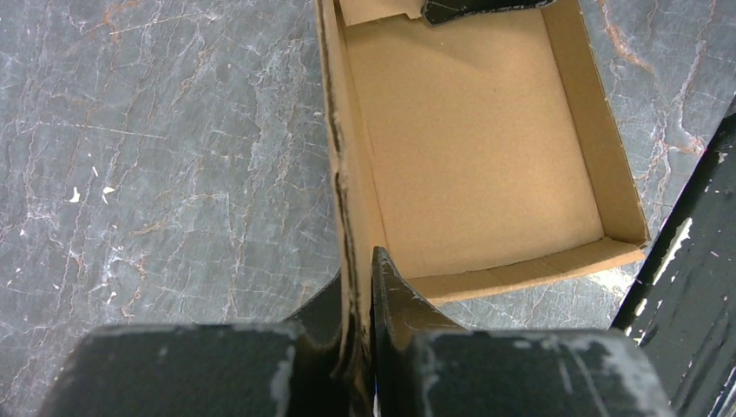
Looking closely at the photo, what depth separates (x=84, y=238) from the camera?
26.0cm

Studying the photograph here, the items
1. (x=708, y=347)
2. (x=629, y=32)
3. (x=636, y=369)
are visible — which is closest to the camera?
(x=636, y=369)

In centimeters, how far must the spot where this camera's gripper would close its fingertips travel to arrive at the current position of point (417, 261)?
8.6

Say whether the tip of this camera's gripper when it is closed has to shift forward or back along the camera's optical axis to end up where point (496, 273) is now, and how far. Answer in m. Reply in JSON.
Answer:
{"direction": "forward", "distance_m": 0.075}

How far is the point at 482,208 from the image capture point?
0.231 meters

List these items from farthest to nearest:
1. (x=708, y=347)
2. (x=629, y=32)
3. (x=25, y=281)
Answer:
(x=25, y=281), (x=629, y=32), (x=708, y=347)

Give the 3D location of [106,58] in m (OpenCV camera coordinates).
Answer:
(-0.196, -0.110, 0.272)

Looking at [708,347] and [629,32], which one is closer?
[708,347]

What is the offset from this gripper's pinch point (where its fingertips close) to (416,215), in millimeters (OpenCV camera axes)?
(28, -15, 83)

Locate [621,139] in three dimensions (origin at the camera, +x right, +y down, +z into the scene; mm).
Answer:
(155, -44, 232)

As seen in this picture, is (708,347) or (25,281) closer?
(708,347)

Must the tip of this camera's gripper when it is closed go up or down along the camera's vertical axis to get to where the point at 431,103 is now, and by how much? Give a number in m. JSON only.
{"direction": "up", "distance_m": 0.086}

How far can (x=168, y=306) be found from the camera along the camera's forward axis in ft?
0.819

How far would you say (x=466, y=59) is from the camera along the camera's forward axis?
242mm

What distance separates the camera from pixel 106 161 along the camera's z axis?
0.264m

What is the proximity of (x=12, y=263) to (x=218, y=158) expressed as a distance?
16.6 centimetres

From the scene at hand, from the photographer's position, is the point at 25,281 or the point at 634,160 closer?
the point at 634,160

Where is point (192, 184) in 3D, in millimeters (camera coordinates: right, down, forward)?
(-125, -17, 256)

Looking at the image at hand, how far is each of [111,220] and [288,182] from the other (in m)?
0.129

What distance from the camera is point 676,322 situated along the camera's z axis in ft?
0.720

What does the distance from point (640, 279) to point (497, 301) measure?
3.40 inches

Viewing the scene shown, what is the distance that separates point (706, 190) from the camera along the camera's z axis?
0.738ft

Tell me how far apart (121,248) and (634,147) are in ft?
1.129

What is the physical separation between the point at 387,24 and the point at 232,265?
0.190 meters

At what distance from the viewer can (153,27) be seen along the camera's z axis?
10.65 inches

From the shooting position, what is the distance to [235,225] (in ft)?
0.822

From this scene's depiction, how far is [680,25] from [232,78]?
29.5 centimetres
